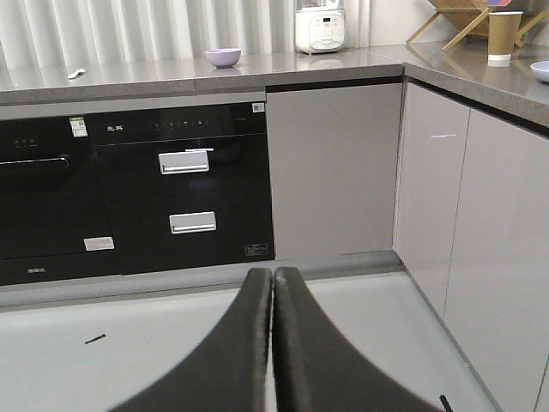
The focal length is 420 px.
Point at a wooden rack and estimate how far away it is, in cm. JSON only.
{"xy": [459, 21], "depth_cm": 177.1}
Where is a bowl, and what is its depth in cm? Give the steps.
Position in the image: (224, 57)
Edge pixels: (206, 58), (239, 58)
Apparent size = 239 − 206 = 33 px
True size ≈ 11.9 cm
Depth = focal length × true size / apparent size = 420 × 11.9 / 33 = 151.5 cm
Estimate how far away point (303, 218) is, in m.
1.542
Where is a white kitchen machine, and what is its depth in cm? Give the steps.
Position in the image: (319, 29)
Edge pixels: (295, 27), (345, 27)
Apparent size = 345 − 295 = 50 px
True size ≈ 20.7 cm
Depth = focal length × true size / apparent size = 420 × 20.7 / 50 = 173.9 cm
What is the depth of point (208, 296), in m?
1.657
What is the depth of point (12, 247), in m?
1.539
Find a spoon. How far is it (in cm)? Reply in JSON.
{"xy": [75, 75], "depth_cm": 152.5}
